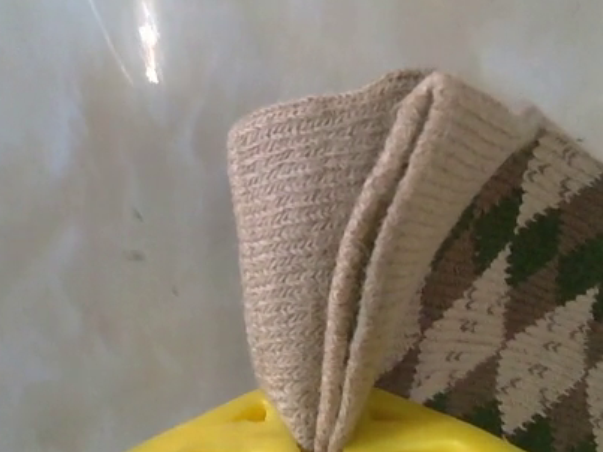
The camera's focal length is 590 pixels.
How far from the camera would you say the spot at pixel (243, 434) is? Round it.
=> 7 cm
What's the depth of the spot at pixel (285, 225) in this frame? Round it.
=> 7 cm
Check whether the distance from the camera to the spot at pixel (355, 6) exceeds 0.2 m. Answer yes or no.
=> no
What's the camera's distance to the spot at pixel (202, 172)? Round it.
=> 11 cm
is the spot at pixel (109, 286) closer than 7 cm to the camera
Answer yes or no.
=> no
